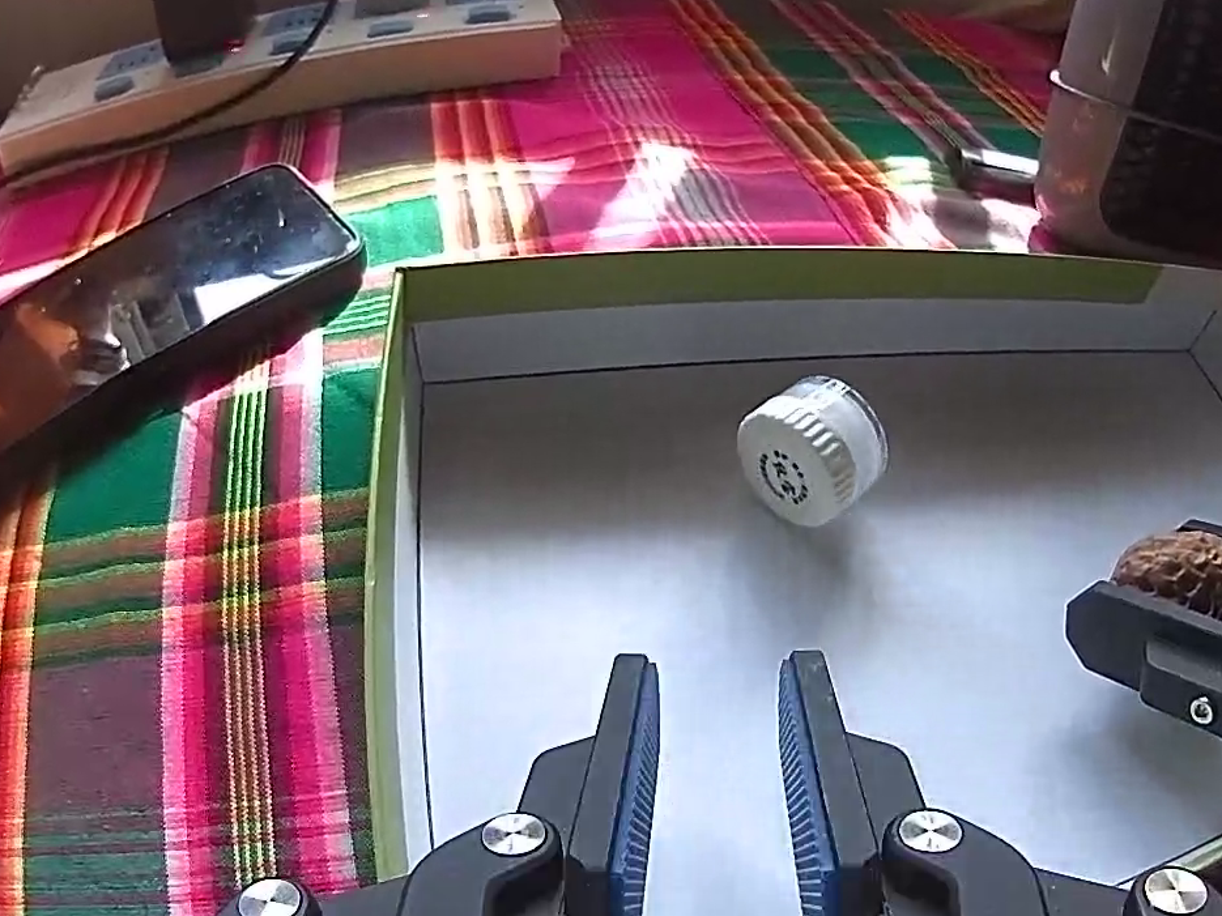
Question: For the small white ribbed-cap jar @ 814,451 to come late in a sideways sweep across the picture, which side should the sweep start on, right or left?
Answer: left

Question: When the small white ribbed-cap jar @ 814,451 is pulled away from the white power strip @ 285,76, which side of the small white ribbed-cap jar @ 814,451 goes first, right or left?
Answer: right

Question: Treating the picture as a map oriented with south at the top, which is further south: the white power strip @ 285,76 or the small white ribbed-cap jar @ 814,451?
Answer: the white power strip

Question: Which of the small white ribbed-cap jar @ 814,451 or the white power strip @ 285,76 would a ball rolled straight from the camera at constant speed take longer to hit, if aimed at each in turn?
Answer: the white power strip

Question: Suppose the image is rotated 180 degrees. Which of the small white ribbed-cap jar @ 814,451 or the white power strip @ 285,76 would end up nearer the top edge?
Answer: the small white ribbed-cap jar

